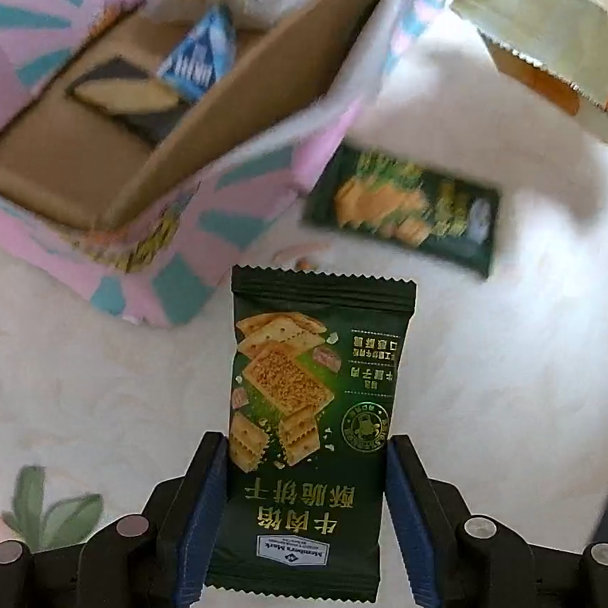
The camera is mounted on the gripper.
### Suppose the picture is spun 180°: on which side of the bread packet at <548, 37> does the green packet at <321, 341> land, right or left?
right

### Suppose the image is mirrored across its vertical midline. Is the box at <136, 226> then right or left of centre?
right

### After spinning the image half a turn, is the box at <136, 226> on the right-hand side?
yes

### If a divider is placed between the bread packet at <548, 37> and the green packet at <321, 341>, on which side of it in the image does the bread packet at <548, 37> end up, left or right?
right

